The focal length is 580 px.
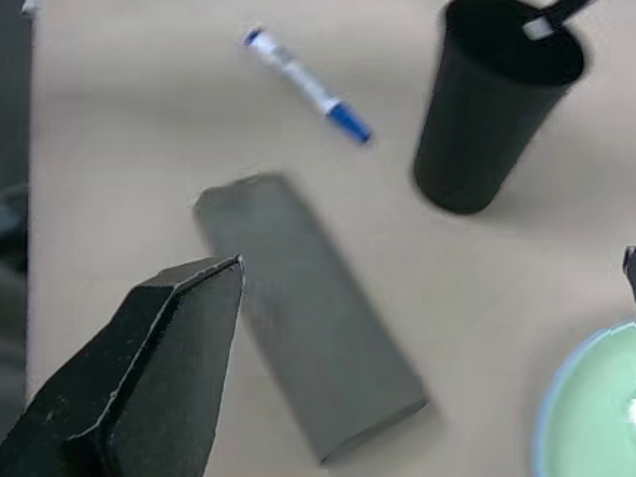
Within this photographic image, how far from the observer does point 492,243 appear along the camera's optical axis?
1.130ft

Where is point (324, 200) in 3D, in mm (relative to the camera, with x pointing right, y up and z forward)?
(4, 23, 346)

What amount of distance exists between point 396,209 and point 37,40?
0.896 feet

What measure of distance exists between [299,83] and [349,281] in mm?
169

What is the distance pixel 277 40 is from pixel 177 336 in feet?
1.267

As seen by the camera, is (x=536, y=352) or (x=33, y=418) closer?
(x=33, y=418)

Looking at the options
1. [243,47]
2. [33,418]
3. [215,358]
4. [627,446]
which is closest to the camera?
[33,418]

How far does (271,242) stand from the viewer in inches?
12.06

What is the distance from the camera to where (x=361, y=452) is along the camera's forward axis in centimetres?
26.3

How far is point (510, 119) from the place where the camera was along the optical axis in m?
0.290

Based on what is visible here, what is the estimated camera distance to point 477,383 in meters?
0.288

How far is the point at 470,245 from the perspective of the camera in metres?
0.342

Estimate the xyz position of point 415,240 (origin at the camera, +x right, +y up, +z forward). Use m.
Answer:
(0.058, -0.001, 0.338)

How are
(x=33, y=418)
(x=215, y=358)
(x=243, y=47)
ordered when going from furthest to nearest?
(x=243, y=47)
(x=215, y=358)
(x=33, y=418)

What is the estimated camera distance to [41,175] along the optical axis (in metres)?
0.338

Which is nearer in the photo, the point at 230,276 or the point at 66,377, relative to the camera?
the point at 66,377

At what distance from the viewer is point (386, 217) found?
34.5 centimetres

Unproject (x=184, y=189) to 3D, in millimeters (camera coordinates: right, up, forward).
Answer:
(-77, 29, 342)

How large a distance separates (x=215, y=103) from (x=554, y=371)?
0.863 ft

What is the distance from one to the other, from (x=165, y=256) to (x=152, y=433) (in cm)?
25.1

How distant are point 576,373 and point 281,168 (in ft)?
0.667

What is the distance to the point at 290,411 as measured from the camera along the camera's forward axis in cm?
26.8

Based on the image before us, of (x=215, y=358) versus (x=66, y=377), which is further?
(x=215, y=358)
